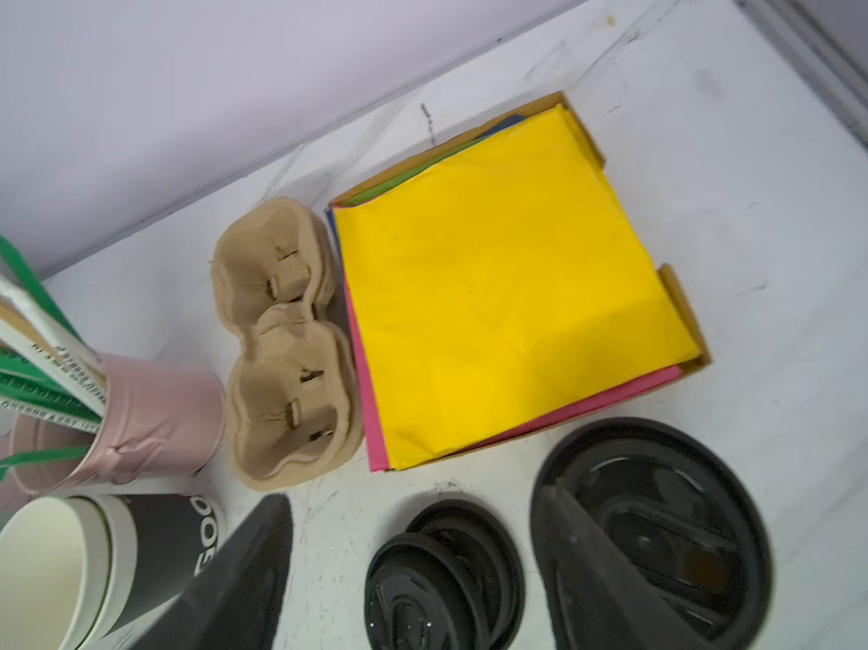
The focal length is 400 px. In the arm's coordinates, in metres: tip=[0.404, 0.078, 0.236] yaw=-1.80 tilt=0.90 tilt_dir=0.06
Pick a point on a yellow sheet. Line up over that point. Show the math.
Yellow sheet: pixel (514, 306)
Where the gripper would land: (516, 478)
Gap right in the image ≈ 0.013 m
Gap up in the image ≈ 0.102 m
Image right, in the arm's axes = (cos(yaw), sin(yaw)) = (cos(-1.80), sin(-1.80)) = (-0.227, -0.974)
Image up, in the arm's axes = (-sin(yaw), cos(yaw)) = (0.974, -0.227)
Move = gap right × image right + gap up × image up = 0.013 × (-0.227, -0.974) + 0.102 × (0.974, -0.227) = (0.096, -0.036) m
Goal = tip + move = (0.404, 0.078) + (0.096, -0.036) = (0.500, 0.042) m
Length of the move = √(0.096² + (-0.036)²) = 0.103 m
Lined up already (within 0.02 m)? 0.103 ≥ 0.02, so no
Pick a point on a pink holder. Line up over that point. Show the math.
Pink holder: pixel (164, 420)
Where the gripper would land: (516, 478)
Gap right in the image ≈ -0.258 m
Gap up in the image ≈ 0.035 m
Image right, in the arm's axes = (cos(yaw), sin(yaw)) = (cos(-1.80), sin(-1.80)) = (-0.227, -0.974)
Image up, in the arm's axes = (-sin(yaw), cos(yaw)) = (0.974, -0.227)
Move = gap right × image right + gap up × image up = -0.258 × (-0.227, -0.974) + 0.035 × (0.974, -0.227) = (0.093, 0.243) m
Goal = tip + move = (0.404, 0.078) + (0.093, 0.243) = (0.497, 0.321) m
Length of the move = √(0.093² + 0.243²) = 0.260 m
Lined up already (within 0.02 m)? 0.260 ≥ 0.02, so no
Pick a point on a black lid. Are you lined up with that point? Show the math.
Black lid: pixel (665, 499)
Where the gripper would land: (516, 478)
Gap right in the image ≈ 0.070 m
Gap up in the image ≈ -0.002 m
Image right, in the arm's axes = (cos(yaw), sin(yaw)) = (cos(-1.80), sin(-1.80)) = (-0.227, -0.974)
Image up, in the arm's axes = (-sin(yaw), cos(yaw)) = (0.974, -0.227)
Move = gap right × image right + gap up × image up = 0.070 × (-0.227, -0.974) + (-0.002) × (0.974, -0.227) = (-0.018, -0.068) m
Goal = tip + move = (0.404, 0.078) + (-0.018, -0.068) = (0.386, 0.010) m
Length of the move = √((-0.018)² + (-0.068)²) = 0.070 m
Lined up (within 0.02 m)? 0.070 ≥ 0.02, so no
